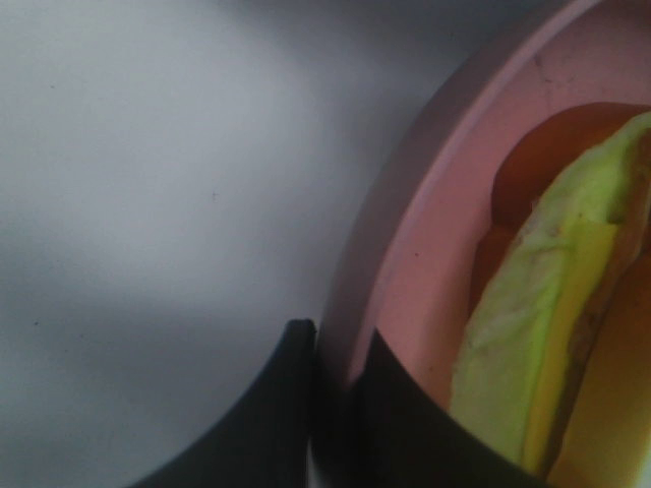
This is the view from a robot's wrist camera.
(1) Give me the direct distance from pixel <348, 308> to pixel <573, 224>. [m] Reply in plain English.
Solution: The distance separating pixel <348, 308> and pixel <573, 224> is roughly 0.062 m.
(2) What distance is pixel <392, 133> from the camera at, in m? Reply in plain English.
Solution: The z-distance from the camera to pixel <392, 133> is 0.257 m.
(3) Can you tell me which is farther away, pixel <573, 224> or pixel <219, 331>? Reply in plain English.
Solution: Of pixel <573, 224> and pixel <219, 331>, the one farther from the camera is pixel <219, 331>.
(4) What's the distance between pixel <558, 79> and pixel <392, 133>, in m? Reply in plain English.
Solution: The straight-line distance between pixel <558, 79> and pixel <392, 133> is 0.130 m.
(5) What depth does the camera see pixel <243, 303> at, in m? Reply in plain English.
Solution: From the lens, pixel <243, 303> is about 0.237 m away.
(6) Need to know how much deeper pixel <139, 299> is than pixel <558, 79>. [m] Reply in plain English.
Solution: With pixel <558, 79> set to zero depth, pixel <139, 299> sits at 0.084 m.
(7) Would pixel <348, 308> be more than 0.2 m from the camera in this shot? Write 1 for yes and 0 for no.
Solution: 0
